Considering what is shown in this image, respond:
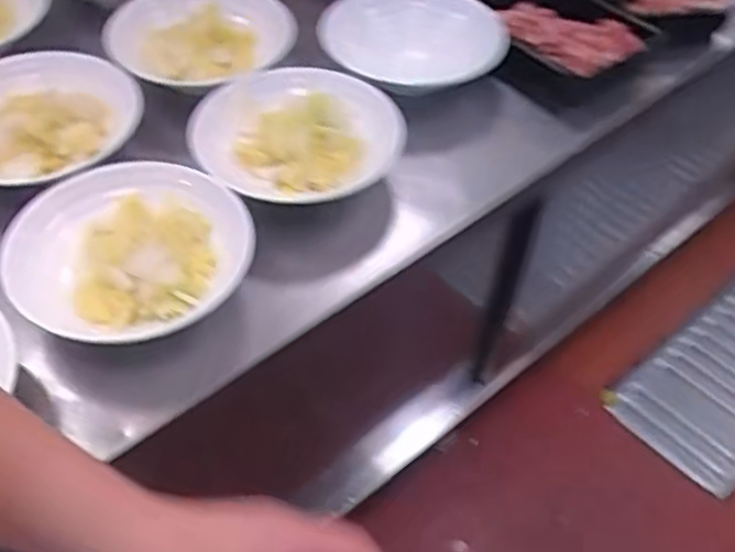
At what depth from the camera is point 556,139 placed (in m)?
0.920

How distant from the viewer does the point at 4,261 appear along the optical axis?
0.661 m

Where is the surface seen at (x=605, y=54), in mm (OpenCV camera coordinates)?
(309, -288, 990)

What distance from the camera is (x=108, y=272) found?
26.70 inches

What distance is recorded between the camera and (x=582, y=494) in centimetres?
154.7

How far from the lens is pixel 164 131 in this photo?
89.7cm

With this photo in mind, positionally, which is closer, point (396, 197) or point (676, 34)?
point (396, 197)

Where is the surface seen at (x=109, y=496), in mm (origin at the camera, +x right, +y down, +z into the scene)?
(-125, 106, 360)

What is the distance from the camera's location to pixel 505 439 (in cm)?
159.4

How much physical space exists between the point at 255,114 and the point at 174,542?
1.954ft

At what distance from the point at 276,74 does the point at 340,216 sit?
22.9cm

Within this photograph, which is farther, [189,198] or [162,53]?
[162,53]

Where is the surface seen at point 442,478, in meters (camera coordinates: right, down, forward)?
(0.161, 0.434, 1.618)

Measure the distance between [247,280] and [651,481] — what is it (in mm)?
1117

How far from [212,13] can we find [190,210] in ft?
1.127

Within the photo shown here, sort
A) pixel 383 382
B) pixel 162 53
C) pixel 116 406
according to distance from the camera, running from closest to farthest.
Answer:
pixel 116 406 < pixel 162 53 < pixel 383 382

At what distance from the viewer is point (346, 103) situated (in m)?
0.896

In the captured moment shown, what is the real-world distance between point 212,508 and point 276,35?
0.741 metres

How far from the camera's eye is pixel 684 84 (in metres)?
1.026

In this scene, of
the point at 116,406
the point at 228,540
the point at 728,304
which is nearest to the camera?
the point at 228,540

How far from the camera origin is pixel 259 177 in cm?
81.3

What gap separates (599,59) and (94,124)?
647 mm

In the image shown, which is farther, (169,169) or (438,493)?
(438,493)
